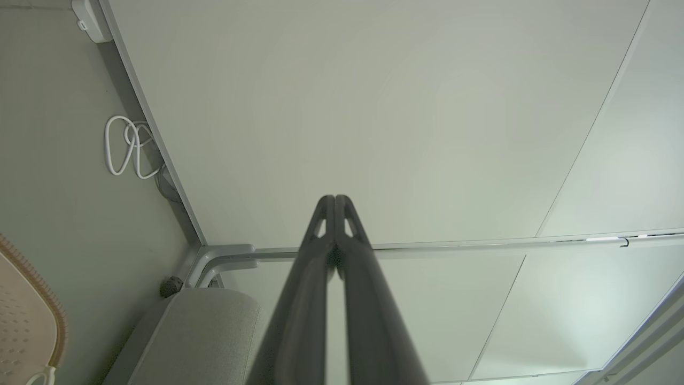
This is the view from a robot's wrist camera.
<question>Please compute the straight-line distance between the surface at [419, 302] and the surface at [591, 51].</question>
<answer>100.4 cm.</answer>
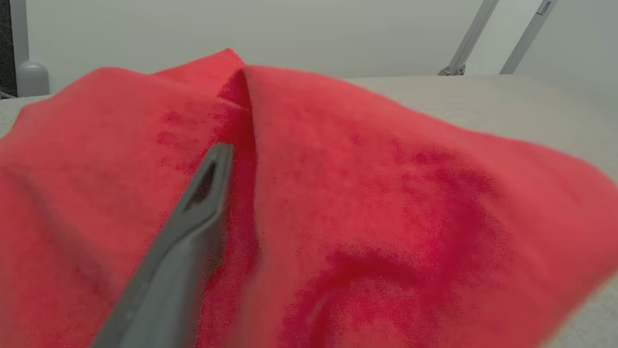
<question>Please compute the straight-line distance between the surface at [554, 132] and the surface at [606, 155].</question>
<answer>6.2 cm.</answer>
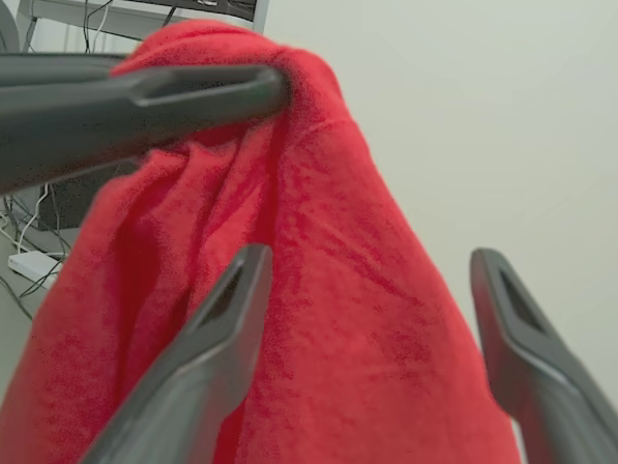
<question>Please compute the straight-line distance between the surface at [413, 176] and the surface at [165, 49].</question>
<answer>62.6 cm.</answer>
